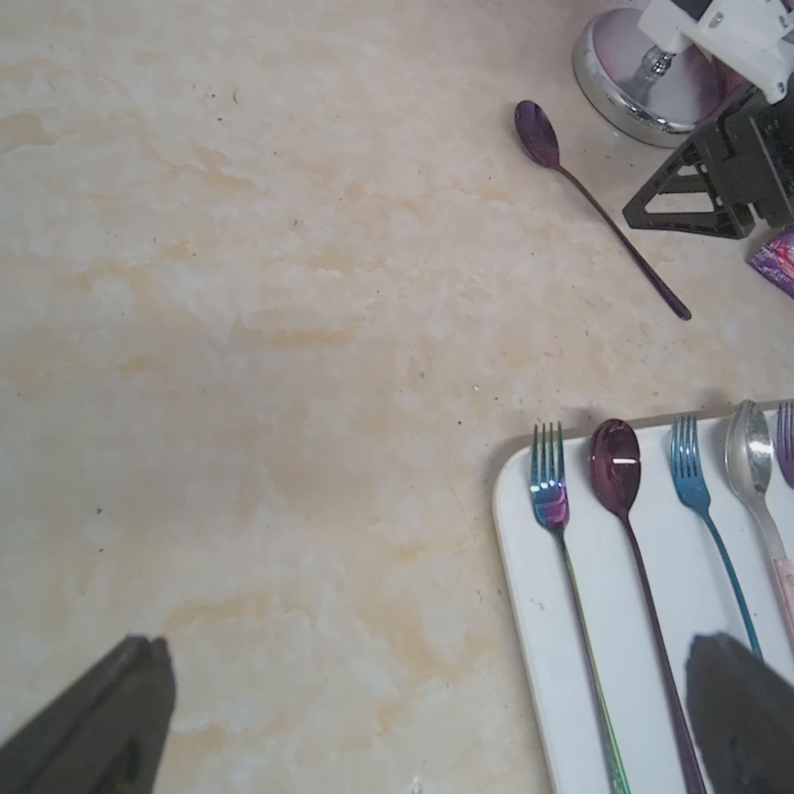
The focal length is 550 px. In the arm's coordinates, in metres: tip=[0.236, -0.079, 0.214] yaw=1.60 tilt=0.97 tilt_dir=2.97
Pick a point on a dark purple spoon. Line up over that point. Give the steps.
Dark purple spoon: at (536, 134)
Where the gripper would land: (293, 628)
Gap right in the image ~ 0.157 m
Gap up in the image ~ 0.316 m
Image right, in the arm's axes = (cos(yaw), sin(yaw)) = (cos(1.60), sin(1.60)) = (-0.029, 1.000)
Image up, in the arm's axes = (-sin(yaw), cos(yaw)) = (-1.000, -0.029)
Move = gap right * image right + gap up * image up = 0.157 * (-0.029, 1.000) + 0.316 * (-1.000, -0.029) = (-0.321, 0.148) m
New position = tip + move = (0.236, -0.079) + (-0.321, 0.148) = (-0.085, 0.069) m
Distance to move = sqrt((-0.321)**2 + 0.148**2) = 0.353 m
Lined up before the move (within 0.02 m)? 0.353 >= 0.02, so no
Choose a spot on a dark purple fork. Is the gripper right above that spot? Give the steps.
Dark purple fork: at (787, 420)
Where the gripper would land: (293, 628)
Gap right in the image ~ 0.328 m
Gap up in the image ~ 0.117 m
Image right, in the arm's axes = (cos(yaw), sin(yaw)) = (cos(1.60), sin(1.60)) = (-0.029, 1.000)
Image up, in the arm's axes = (-sin(yaw), cos(yaw)) = (-1.000, -0.029)
Move = gap right * image right + gap up * image up = 0.328 * (-0.029, 1.000) + 0.117 * (-1.000, -0.029) = (-0.127, 0.325) m
New position = tip + move = (0.236, -0.079) + (-0.127, 0.325) = (0.109, 0.246) m
Distance to move = sqrt((-0.127)**2 + 0.325**2) = 0.349 m
Lined up (within 0.02 m)? 0.349 >= 0.02, so no
